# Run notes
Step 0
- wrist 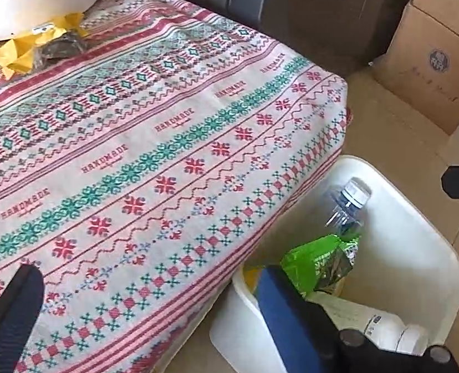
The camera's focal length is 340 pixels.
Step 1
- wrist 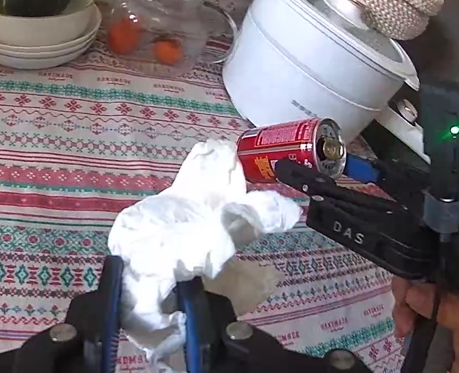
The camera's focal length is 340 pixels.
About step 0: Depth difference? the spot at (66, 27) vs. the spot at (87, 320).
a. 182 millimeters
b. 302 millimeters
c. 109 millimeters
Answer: c
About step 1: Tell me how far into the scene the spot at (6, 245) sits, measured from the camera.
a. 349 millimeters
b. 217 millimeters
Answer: b
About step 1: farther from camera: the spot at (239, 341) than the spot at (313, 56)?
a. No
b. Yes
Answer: a
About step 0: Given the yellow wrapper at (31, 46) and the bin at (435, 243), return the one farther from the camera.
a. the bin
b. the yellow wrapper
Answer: a
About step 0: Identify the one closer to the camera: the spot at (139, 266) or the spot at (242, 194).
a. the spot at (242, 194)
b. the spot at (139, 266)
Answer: b
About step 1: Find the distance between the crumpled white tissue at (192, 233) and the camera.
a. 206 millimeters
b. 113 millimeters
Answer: b
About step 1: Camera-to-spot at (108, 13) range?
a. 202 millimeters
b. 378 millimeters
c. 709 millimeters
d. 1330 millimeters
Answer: b
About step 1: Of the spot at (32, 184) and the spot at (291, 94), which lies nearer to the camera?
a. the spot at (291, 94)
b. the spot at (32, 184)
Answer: b
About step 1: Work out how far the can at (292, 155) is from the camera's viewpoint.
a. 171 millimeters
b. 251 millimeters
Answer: b
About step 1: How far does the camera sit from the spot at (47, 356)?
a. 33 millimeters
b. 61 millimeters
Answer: b
